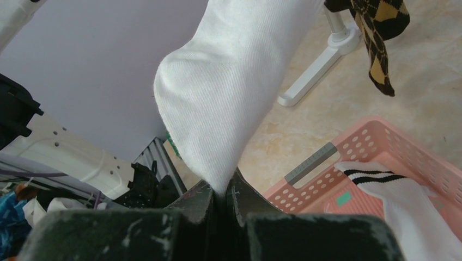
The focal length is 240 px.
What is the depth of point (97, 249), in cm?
3.0
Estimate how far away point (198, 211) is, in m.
0.07
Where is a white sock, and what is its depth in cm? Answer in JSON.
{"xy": [220, 75], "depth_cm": 10.8}
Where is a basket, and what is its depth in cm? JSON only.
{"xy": [372, 141], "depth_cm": 32.2}
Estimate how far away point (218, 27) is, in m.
0.12
